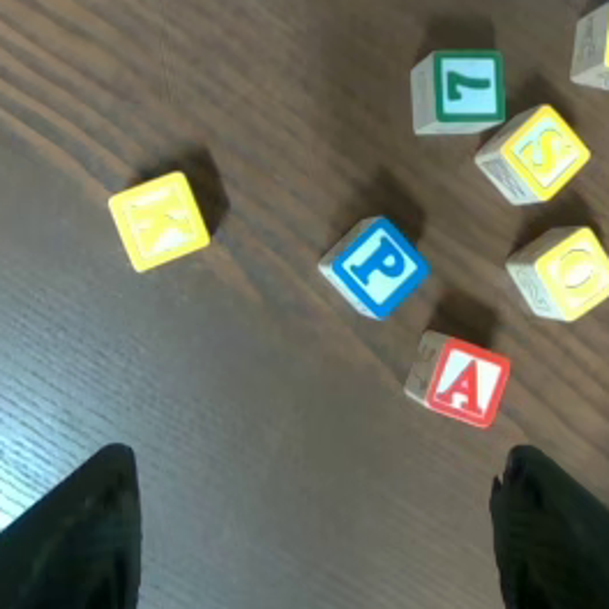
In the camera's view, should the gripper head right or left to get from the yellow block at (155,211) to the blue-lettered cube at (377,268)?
right
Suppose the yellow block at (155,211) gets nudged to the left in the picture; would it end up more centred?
no
